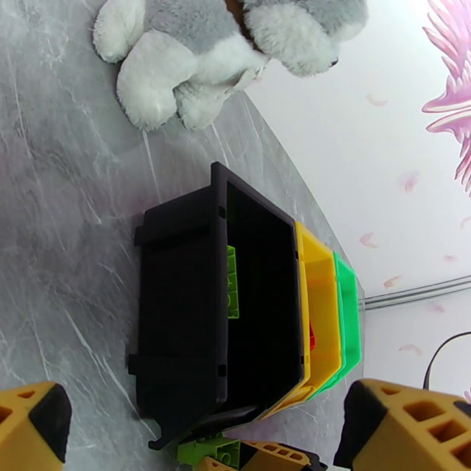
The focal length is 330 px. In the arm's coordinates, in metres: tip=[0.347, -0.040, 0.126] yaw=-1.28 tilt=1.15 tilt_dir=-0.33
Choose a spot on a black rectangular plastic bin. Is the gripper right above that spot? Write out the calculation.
Black rectangular plastic bin: at (211, 373)
Where the gripper would land: (47, 371)
Error right in the image ≈ 0.057 m
Error up in the image ≈ 0.006 m
Image right, in the arm's axes = (cos(yaw), sin(yaw)) = (cos(-1.28), sin(-1.28)) = (0.287, -0.958)
Image up, in the arm's axes = (-sin(yaw), cos(yaw)) = (0.958, 0.287)
Move = error right · image right + error up · image up = 0.057 · (0.287, -0.958) + 0.006 · (0.958, 0.287) = (0.022, -0.053) m
Target = tip + move = (0.347, -0.040) + (0.022, -0.053) = (0.369, -0.093) m
Distance to move = √(0.022² + (-0.053)²) = 0.057 m
Lined up (within 0.02 m)? 0.057 ≥ 0.02, so no
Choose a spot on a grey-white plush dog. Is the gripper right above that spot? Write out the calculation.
Grey-white plush dog: at (189, 53)
Where the gripper would land: (47, 371)
Error right in the image ≈ 0.026 m
Error up in the image ≈ 0.217 m
Image right, in the arm's axes = (cos(yaw), sin(yaw)) = (cos(-1.28), sin(-1.28)) = (0.287, -0.958)
Image up, in the arm's axes = (-sin(yaw), cos(yaw)) = (0.958, 0.287)
Move = error right · image right + error up · image up = 0.026 · (0.287, -0.958) + 0.217 · (0.958, 0.287) = (0.215, 0.037) m
Target = tip + move = (0.347, -0.040) + (0.215, 0.037) = (0.562, -0.003) m
Distance to move = √(0.215² + 0.037²) = 0.218 m
Lined up (within 0.02 m)? 0.218 ≥ 0.02, so no
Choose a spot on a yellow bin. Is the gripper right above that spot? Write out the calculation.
Yellow bin: at (318, 275)
Where the gripper would land: (47, 371)
Error right in the image ≈ 0.286 m
Error up in the image ≈ 0.107 m
Image right, in the arm's axes = (cos(yaw), sin(yaw)) = (cos(-1.28), sin(-1.28)) = (0.287, -0.958)
Image up, in the arm's axes = (-sin(yaw), cos(yaw)) = (0.958, 0.287)
Move = error right · image right + error up · image up = 0.286 · (0.287, -0.958) + 0.107 · (0.958, 0.287) = (0.185, -0.243) m
Target = tip + move = (0.347, -0.040) + (0.185, -0.243) = (0.532, -0.283) m
Distance to move = √(0.185² + (-0.243)²) = 0.305 m
Lined up (within 0.02 m)? 0.305 ≥ 0.02, so no
